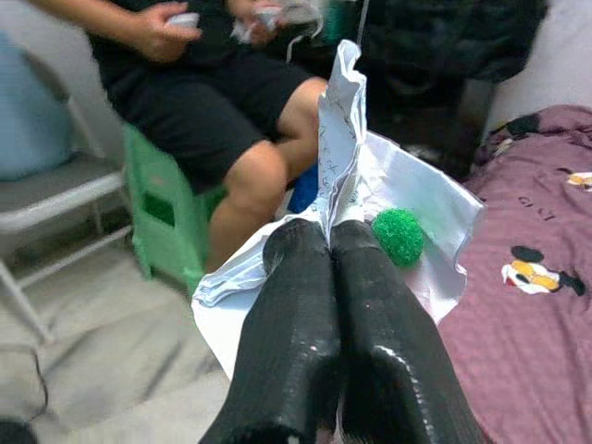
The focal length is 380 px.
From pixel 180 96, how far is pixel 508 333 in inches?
30.07

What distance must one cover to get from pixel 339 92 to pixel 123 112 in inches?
36.10

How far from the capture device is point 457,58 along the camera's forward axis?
2.979 feet

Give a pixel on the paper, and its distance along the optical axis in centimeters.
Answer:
(407, 190), 11.8 centimeters

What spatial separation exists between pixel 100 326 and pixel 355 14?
44.72 inches

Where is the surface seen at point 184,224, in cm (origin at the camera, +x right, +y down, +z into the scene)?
(-29.8, 1.3, 101.6)

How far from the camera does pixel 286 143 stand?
0.876 metres

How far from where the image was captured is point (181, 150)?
2.721 feet

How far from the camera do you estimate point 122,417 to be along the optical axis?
34.31 inches

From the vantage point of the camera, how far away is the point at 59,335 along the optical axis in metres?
1.069

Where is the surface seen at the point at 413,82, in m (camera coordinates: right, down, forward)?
(0.313, -0.362, 0.994)

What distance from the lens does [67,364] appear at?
98.7 centimetres

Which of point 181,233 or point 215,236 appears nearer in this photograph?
point 215,236

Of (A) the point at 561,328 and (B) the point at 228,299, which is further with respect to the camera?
(A) the point at 561,328

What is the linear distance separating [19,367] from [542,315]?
1192mm

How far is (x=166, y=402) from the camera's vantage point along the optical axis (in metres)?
0.900

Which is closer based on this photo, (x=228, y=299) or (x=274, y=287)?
(x=274, y=287)

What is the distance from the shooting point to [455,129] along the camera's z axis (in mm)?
1027

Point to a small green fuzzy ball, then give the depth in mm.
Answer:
(400, 235), 113 mm
